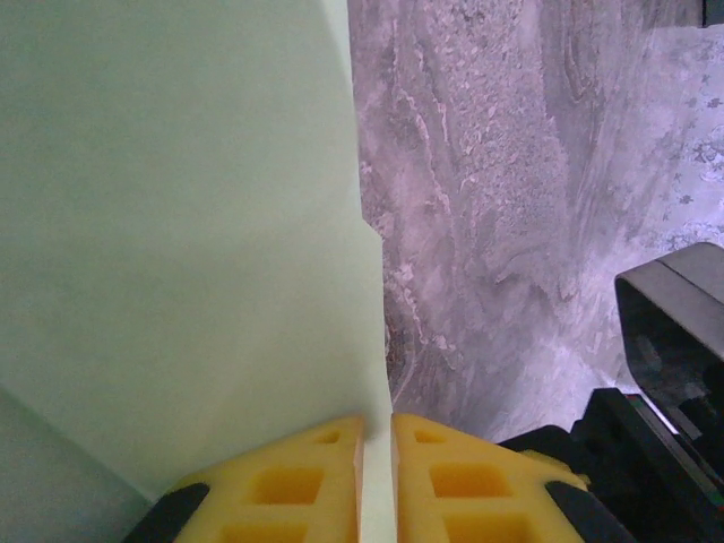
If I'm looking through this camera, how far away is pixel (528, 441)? Estimated at 141 millimeters.
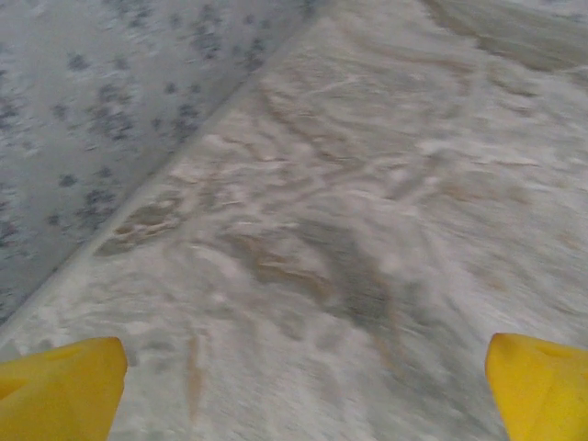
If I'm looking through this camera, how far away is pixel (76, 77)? Estimated at 240 millimeters.
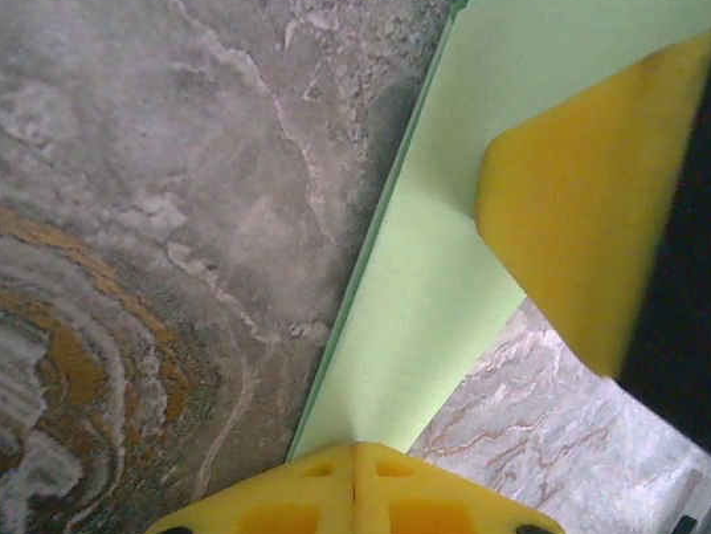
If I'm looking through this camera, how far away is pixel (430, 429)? Estimated at 112 millimeters.
